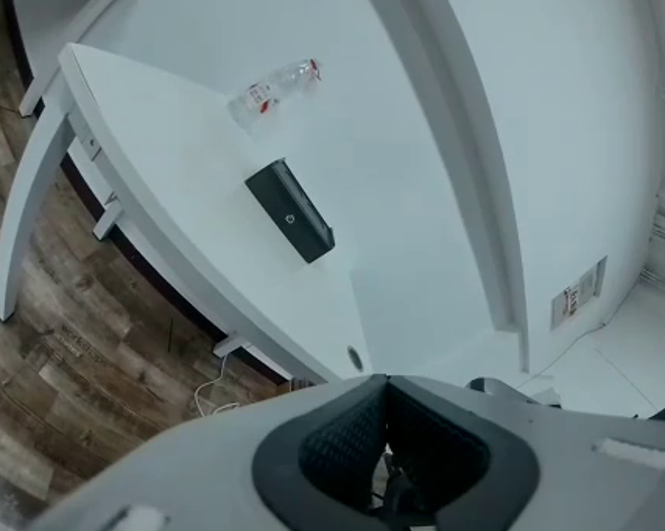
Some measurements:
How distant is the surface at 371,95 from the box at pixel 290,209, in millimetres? Roughly 501 millimetres in a straight line.
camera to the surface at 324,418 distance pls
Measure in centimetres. Roughly 7.1 centimetres from the viewpoint.
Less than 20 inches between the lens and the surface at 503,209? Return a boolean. False
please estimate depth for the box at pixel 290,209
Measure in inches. 20.1 inches or so.
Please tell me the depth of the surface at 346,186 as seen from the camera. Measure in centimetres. Somewhere near 80.9 centimetres.
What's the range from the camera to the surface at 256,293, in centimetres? Somewhere near 32.4 centimetres.
